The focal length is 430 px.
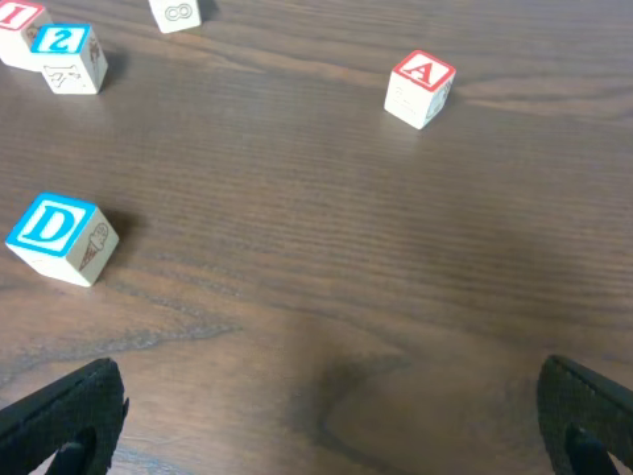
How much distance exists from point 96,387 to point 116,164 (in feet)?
0.628

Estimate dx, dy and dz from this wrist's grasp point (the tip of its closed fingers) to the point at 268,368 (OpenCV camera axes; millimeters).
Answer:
(-23, 25, 100)

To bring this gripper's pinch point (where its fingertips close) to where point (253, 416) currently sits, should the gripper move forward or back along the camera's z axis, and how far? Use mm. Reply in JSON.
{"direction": "forward", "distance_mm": 90}

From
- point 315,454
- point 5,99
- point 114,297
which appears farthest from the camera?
point 5,99

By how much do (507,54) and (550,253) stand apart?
17.1cm

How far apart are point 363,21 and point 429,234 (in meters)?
0.196

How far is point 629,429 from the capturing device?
2.51 inches

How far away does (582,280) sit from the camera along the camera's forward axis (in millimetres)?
223

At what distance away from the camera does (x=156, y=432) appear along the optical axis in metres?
0.180

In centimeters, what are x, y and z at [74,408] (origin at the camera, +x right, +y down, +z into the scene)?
(-4.7, 3.3, 8.3)

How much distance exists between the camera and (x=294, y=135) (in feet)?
0.880

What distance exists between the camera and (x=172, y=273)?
0.217m

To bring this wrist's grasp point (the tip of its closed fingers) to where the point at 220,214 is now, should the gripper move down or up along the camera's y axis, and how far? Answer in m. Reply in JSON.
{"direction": "up", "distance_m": 0.047}

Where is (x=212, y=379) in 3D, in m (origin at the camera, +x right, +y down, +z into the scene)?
(-0.046, 0.063, 0.192)

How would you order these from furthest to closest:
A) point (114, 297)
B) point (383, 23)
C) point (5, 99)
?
1. point (383, 23)
2. point (5, 99)
3. point (114, 297)

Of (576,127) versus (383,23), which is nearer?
(576,127)

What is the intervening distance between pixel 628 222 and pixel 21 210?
341 millimetres

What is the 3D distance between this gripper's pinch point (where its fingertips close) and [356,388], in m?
0.104

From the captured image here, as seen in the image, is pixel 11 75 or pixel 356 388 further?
pixel 11 75

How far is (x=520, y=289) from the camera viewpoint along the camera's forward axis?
0.219m

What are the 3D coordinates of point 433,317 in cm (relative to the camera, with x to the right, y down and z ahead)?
(5.8, 3.9, 21.0)

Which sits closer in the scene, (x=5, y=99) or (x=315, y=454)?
(x=315, y=454)

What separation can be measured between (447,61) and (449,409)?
24.3 cm

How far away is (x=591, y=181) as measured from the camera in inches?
10.14

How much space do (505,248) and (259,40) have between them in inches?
8.95

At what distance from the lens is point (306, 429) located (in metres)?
0.183

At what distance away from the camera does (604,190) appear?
0.834 feet
